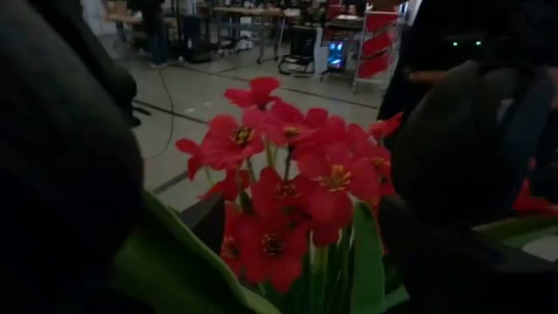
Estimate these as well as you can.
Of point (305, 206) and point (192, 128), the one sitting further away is point (192, 128).
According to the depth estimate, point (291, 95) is 3.79 meters from the camera.
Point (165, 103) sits 3.42 meters from the camera.
